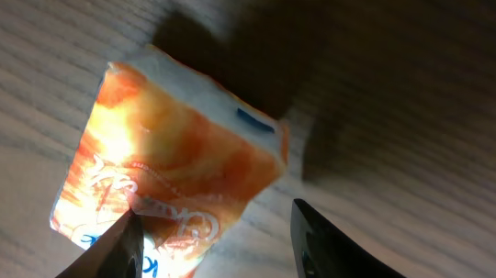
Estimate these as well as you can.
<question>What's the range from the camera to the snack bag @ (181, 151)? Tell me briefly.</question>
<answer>About 7.7 centimetres.</answer>
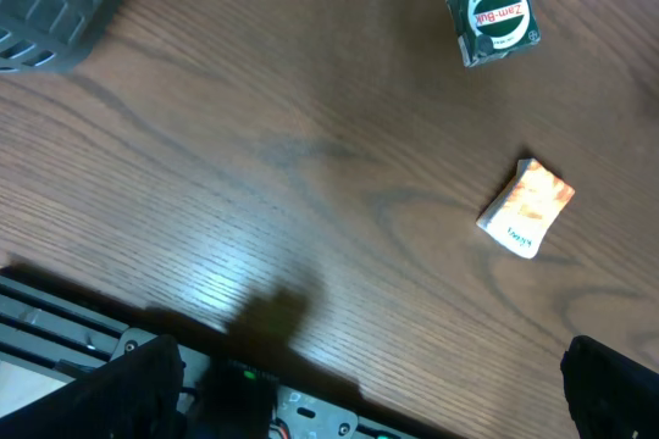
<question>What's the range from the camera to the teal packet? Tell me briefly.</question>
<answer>About 32.3 centimetres.</answer>
